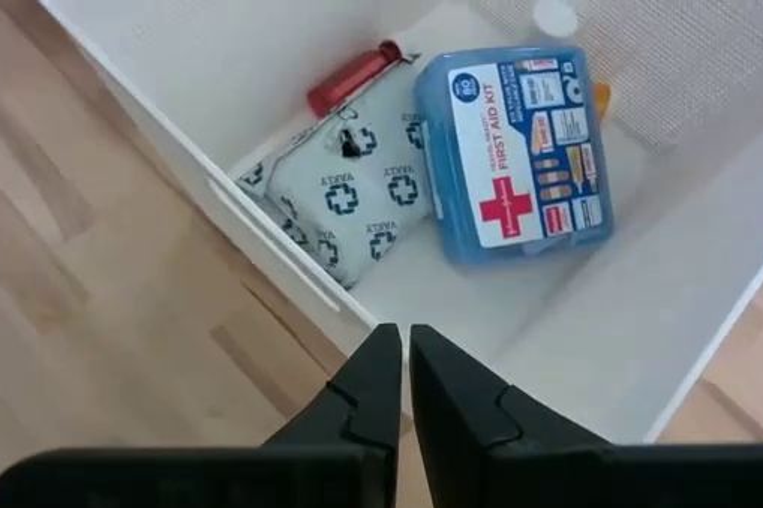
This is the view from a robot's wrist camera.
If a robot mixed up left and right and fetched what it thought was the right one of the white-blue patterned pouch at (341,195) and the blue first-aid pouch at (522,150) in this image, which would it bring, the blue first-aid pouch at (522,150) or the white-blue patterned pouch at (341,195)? the white-blue patterned pouch
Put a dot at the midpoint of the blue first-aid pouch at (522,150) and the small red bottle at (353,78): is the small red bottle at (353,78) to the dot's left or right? left
